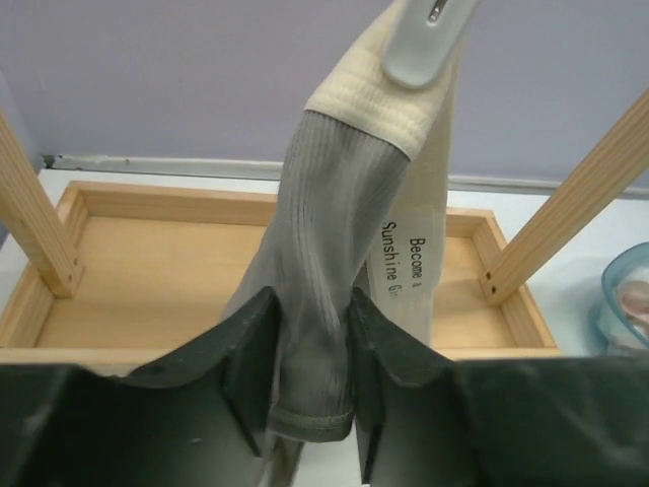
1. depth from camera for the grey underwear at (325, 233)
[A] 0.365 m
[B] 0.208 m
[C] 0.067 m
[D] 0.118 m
D
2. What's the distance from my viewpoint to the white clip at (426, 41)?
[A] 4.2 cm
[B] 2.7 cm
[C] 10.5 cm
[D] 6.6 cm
C
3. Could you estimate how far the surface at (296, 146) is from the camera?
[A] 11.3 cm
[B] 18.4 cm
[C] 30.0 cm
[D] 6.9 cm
A
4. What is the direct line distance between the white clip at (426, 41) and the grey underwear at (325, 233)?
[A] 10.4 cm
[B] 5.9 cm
B
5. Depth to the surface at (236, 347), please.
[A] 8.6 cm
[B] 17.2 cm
A
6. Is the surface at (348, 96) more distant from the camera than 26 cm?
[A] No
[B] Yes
A
